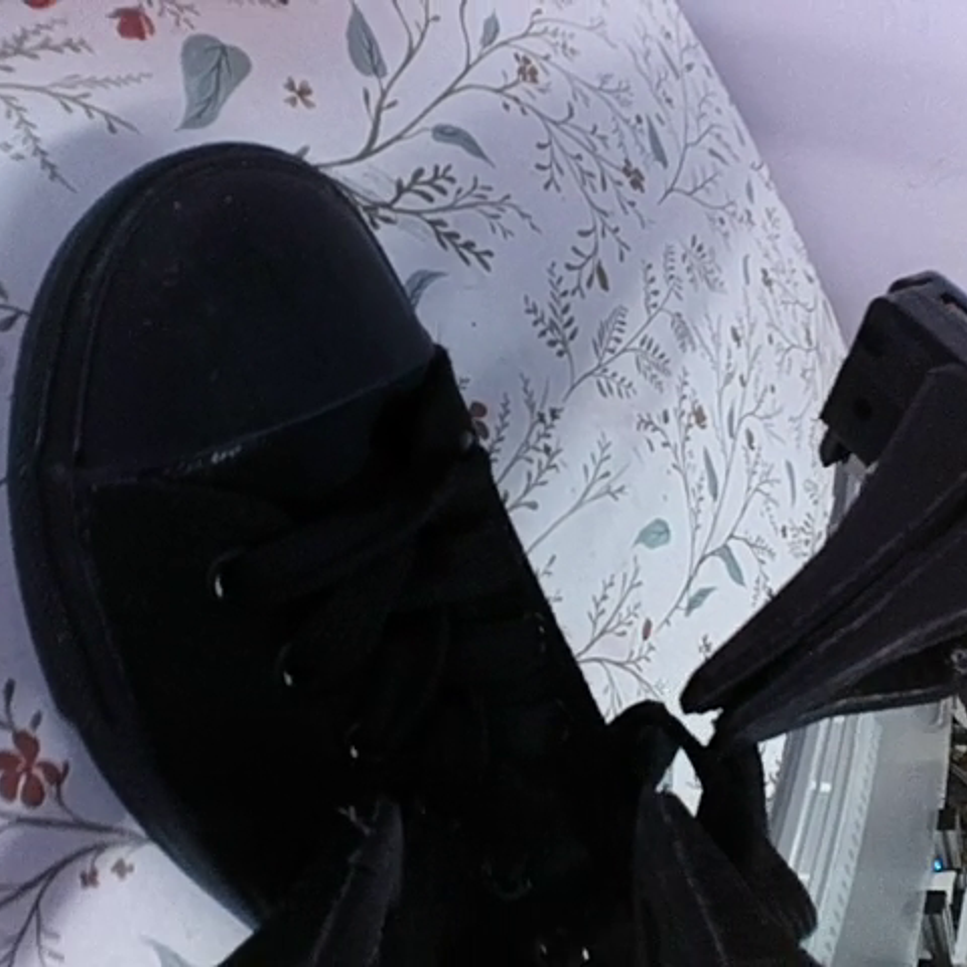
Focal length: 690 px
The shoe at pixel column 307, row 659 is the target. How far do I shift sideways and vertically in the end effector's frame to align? left: 0.030 meters, up: 0.023 meters
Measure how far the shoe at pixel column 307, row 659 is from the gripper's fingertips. 0.040 meters
